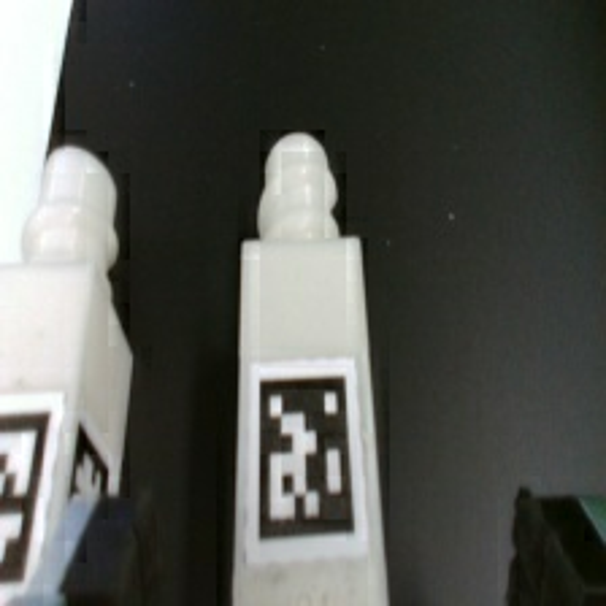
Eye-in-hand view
pixel 63,323 vs pixel 396,371 farther: pixel 396,371
measured distance pixel 396,371 to pixel 320,47 (centimeters): 8.5
viewer distance to pixel 485,282 (centimeters): 14.2
camera-to-pixel 4,382 distance (centimeters): 9.3
distance camera to pixel 60,290 (centimeters): 10.0
measured distance pixel 485,282 to pixel 63,323 (centimeters): 12.3
which farther pixel 179,491 vs pixel 320,47: pixel 320,47
